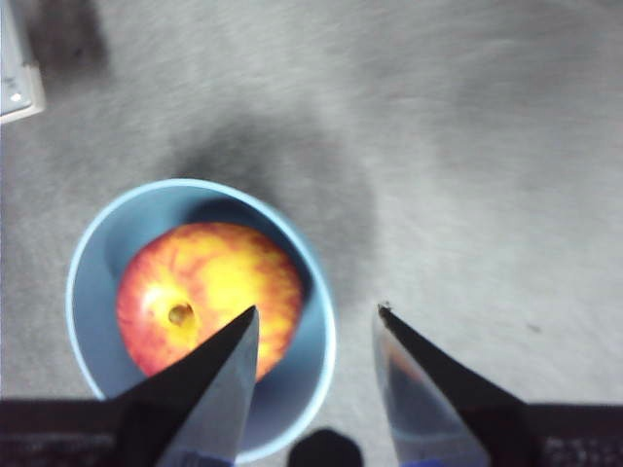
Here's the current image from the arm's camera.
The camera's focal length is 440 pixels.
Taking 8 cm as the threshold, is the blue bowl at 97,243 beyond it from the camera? yes
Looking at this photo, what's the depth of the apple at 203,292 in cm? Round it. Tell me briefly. Depth: 17 cm.
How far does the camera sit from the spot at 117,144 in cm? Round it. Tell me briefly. Approximately 24 cm.
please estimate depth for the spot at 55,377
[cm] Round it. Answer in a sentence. It's about 28 cm away.
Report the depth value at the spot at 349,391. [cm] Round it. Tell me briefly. Estimated at 23 cm.
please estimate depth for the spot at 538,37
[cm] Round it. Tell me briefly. Roughly 19 cm.
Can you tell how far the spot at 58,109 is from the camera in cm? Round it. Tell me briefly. 25 cm or so.
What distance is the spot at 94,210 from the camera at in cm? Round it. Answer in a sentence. The depth is 25 cm.
